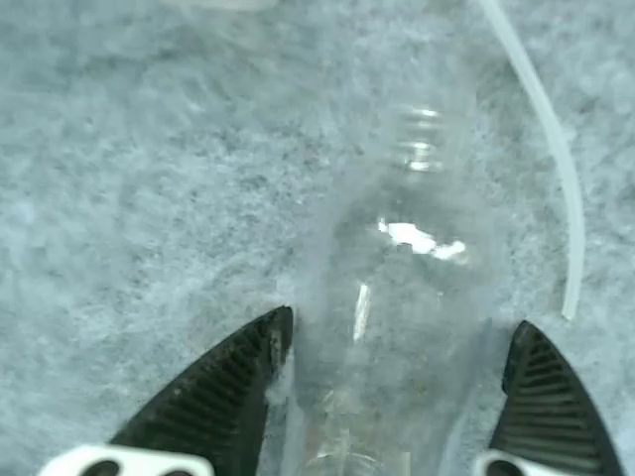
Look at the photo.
how far away is the spot at pixel (40, 316) from the camera in this shot
[centimeters] Format: JSON -> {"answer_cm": 12.9}
how far away is the spot at pixel (323, 393) from the camera in this shot
[centimeters] Format: JSON -> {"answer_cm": 13.2}
how far away is the spot at pixel (489, 329) from the camera in this shot
[centimeters] Format: JSON -> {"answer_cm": 12.2}
how far away is the spot at pixel (148, 206) from the camera in this shot
[centimeters] Format: JSON -> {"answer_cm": 11.8}
how far away is the spot at pixel (119, 151) from the camera in this shot
[centimeters] Format: JSON -> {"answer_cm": 11.4}
